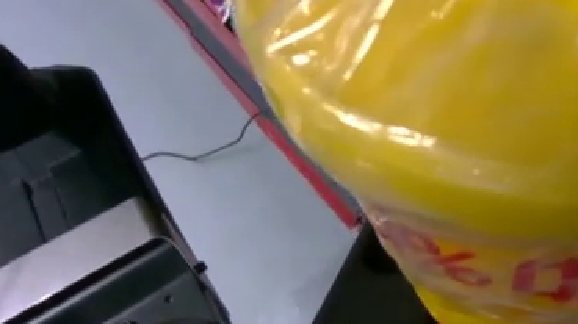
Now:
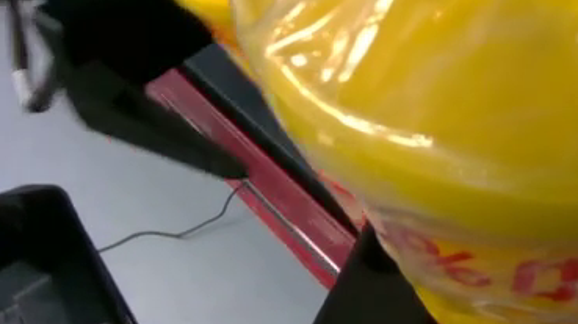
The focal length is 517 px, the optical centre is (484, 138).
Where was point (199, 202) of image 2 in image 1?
[218, 126]
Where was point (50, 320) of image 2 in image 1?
[82, 189]
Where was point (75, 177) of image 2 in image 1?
hidden
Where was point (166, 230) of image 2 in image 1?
[183, 152]
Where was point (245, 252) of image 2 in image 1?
[259, 179]
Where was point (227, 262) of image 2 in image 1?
[242, 187]
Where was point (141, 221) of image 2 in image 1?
[159, 141]
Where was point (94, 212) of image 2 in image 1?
hidden
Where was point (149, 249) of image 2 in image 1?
[169, 169]
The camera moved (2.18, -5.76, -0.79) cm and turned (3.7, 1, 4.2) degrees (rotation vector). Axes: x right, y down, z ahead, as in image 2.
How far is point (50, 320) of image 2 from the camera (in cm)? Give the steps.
Same point in image 1: (82, 189)
Lens distortion: small
Corrected for the turn = (82, 189) rotated by (-3.7, -1, -4.2) degrees = (69, 254)
Parallax in y = 254 - 320 = -66 px
Pixels from centre = 254 - 138 = 116 px
Depth = (focal length * move down - pixels from centre * move ahead) / parallax = (517 * (-5.76) - 116 * (-0.79)) / (-66) = (-2977.92 - (-91.64)) / (-66) = -2886.28 / (-66) = 43.7 cm
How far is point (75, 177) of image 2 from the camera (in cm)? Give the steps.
Same point in image 1: hidden, so can't triangulate
Depth ~ 142.4 cm
